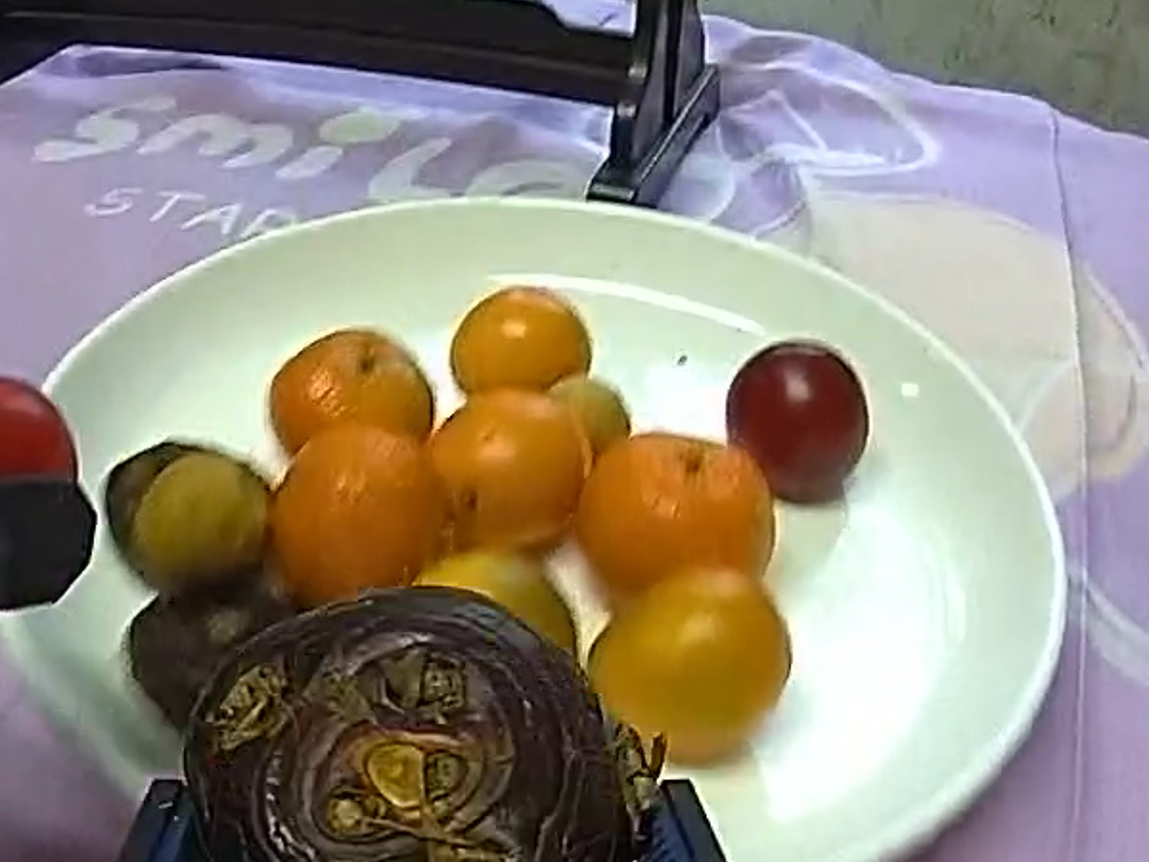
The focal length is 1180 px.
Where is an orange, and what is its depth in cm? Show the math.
Pixel: (669, 499)
Opposite edges: (577, 526), (769, 491)
Apparent span = sqrt((769 - 577)**2 + (526 - 491)**2) = 195 px
Real span ~ 4.4 cm
Distance from the camera = focal length * real span / apparent span = 1180 * 4.4 / 195 = 26.6 cm
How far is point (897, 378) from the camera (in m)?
0.313
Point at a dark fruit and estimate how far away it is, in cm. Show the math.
Pixel: (797, 405)
Opposite edges: (753, 358), (849, 475)
Apparent span = sqrt((849 - 753)**2 + (475 - 358)**2) = 151 px
Real span ~ 3.9 cm
Distance from the camera = focal length * real span / apparent span = 1180 * 3.9 / 151 = 30.5 cm
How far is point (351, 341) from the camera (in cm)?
29.8
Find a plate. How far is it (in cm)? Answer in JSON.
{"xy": [923, 594], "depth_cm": 27.0}
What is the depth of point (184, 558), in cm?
24.2
